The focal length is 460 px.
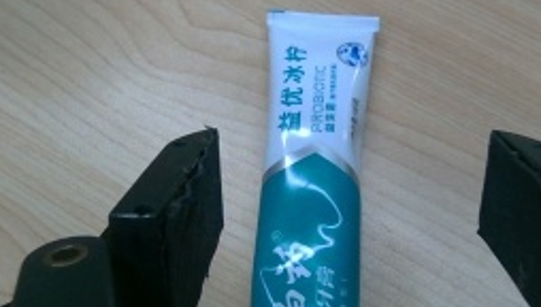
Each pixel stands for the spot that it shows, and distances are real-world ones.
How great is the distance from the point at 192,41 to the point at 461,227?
0.430 feet

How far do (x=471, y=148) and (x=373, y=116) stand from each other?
4.0 cm

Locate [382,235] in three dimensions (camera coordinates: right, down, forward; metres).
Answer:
(0.040, 0.029, 0.165)

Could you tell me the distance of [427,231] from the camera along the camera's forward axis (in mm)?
164

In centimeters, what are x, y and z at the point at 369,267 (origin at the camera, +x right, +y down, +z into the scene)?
(3.5, 4.0, 16.2)

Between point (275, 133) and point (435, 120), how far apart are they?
0.065 metres

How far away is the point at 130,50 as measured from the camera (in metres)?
0.201

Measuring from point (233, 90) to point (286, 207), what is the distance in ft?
0.202

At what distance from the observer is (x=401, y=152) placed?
174 mm

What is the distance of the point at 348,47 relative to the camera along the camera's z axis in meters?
0.178

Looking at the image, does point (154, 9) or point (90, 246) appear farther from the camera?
point (154, 9)

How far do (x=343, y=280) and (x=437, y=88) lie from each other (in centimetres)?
8.8

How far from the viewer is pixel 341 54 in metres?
0.176

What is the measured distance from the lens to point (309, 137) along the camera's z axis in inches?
6.26

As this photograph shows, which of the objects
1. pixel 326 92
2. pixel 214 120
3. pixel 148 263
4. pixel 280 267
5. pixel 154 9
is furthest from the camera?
pixel 154 9

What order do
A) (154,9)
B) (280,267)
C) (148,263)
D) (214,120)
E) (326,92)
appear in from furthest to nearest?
1. (154,9)
2. (214,120)
3. (326,92)
4. (280,267)
5. (148,263)

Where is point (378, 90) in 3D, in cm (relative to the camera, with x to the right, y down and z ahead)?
(4.4, -2.6, 18.4)

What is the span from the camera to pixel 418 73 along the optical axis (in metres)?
0.185

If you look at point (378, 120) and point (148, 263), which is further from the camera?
point (378, 120)

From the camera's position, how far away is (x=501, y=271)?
0.514 ft

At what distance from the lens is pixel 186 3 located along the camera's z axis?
8.13 inches

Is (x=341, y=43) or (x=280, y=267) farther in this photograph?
(x=341, y=43)

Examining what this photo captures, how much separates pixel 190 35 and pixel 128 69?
2.9cm
